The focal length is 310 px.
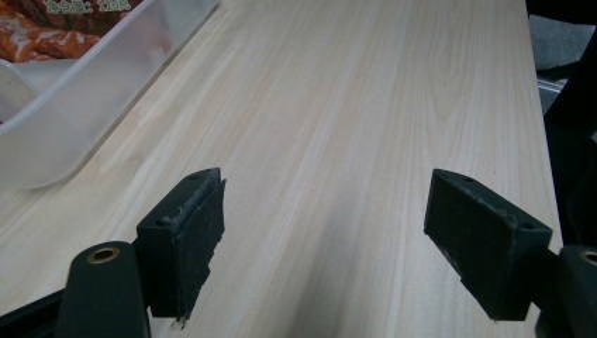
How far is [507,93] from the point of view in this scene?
0.732 ft

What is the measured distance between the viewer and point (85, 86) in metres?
0.148

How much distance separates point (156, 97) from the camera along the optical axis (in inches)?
7.91

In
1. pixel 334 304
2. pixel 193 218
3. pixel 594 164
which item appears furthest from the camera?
pixel 594 164

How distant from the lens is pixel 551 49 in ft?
4.645

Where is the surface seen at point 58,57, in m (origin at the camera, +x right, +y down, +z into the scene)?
(-0.159, -0.074, 0.200)

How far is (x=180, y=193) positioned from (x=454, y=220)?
7.6 centimetres

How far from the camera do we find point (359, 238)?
157mm

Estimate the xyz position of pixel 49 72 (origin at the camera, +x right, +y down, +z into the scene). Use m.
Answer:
(-0.170, -0.066, 0.207)

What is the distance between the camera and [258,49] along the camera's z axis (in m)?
0.233

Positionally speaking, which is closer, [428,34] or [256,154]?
[256,154]

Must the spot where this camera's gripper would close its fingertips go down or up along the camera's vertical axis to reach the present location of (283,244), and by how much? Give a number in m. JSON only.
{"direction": "down", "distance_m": 0.030}

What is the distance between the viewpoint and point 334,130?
0.195 metres

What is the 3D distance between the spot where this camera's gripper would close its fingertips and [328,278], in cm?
5.5

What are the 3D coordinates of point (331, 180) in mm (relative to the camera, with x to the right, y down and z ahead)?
(19, 7, 175)

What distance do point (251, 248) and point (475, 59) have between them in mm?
226

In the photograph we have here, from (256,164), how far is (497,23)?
25.8 centimetres

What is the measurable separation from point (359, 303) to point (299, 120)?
4.44 inches

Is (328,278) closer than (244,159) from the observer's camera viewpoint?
Yes

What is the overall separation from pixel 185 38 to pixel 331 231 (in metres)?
0.177

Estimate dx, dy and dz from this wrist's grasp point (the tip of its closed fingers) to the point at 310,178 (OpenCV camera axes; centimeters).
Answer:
(-0.3, -0.2, 6.1)

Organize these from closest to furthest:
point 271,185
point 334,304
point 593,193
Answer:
1. point 334,304
2. point 271,185
3. point 593,193

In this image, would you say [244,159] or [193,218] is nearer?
[193,218]

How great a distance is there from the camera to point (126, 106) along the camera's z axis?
0.185 metres

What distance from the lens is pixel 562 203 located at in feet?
0.815

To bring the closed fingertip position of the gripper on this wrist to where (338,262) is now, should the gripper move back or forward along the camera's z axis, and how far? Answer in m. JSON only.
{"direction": "forward", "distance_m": 0.036}

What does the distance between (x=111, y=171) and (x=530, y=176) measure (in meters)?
0.245
